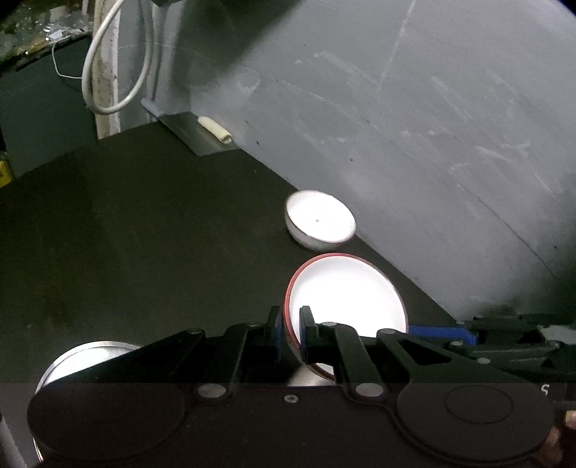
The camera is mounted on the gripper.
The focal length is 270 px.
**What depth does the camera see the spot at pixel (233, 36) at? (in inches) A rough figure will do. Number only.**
13

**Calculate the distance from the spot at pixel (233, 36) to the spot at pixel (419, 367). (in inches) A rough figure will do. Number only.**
19

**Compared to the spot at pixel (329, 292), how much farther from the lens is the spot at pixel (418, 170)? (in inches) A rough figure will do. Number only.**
3

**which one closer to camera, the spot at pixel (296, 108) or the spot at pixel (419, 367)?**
spot at pixel (419, 367)

